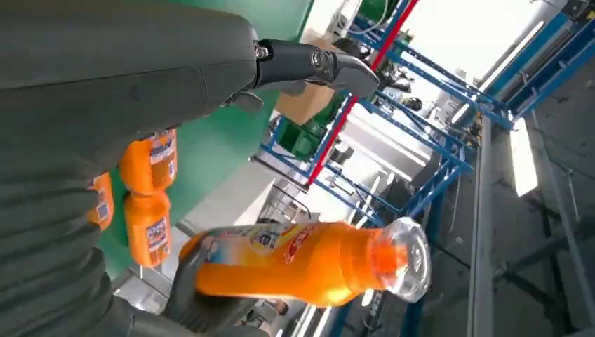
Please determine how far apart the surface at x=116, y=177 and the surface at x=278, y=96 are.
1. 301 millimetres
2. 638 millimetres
2
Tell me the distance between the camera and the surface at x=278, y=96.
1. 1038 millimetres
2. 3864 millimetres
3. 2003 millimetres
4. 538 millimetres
1
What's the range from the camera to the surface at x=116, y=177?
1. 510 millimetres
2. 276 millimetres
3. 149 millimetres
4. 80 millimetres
1
